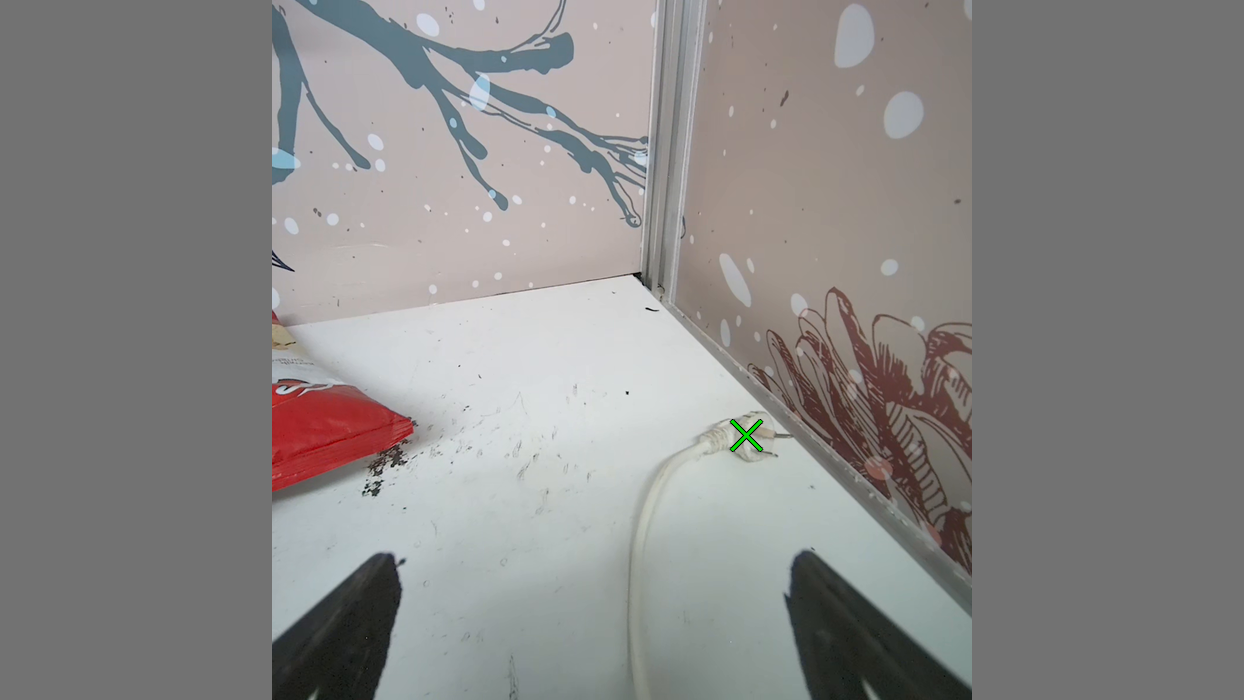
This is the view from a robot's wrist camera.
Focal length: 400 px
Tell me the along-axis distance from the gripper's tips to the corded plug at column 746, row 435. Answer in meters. 0.153m
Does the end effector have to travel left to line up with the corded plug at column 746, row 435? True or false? false
